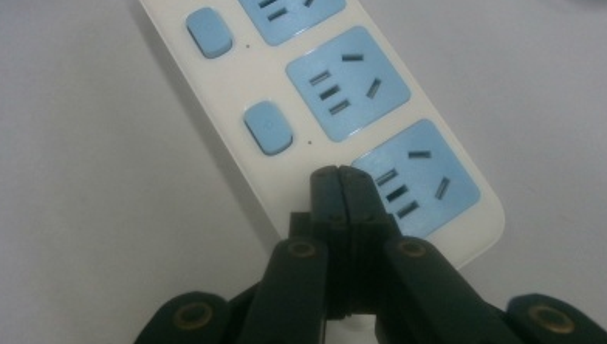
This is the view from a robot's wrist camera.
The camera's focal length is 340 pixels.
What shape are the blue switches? They are rounded rectangles.
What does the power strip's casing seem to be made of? It seems to be made of plastic.
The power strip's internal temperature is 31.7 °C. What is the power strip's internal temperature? 31.7 °C
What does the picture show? A dark gripper is held over a white power strip with light blue sockets and switches, lying on a plain grey surface.
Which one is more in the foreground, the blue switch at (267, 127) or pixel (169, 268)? The nearer one is the blue switch at (267, 127).
